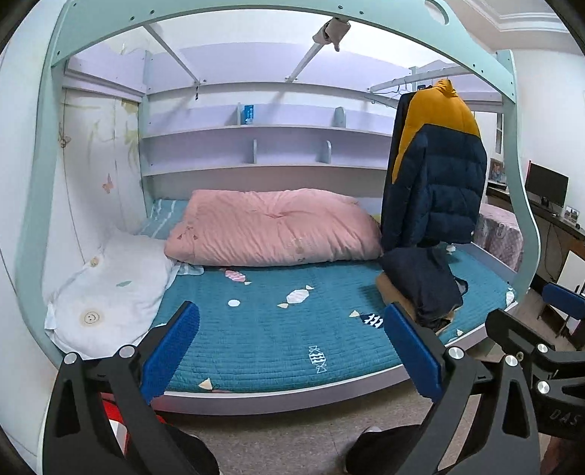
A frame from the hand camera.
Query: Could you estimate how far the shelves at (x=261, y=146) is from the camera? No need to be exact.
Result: 131 cm
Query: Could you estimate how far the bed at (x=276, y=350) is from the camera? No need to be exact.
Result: 60 cm
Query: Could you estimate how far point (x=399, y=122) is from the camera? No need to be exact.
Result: 81 cm
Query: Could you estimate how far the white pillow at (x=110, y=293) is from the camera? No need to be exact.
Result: 59 cm
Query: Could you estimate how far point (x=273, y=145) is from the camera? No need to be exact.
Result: 132 cm
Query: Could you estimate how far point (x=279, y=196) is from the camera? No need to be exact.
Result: 119 cm
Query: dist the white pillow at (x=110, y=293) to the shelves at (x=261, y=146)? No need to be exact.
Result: 112 cm
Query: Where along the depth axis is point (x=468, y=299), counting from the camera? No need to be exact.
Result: 73 cm
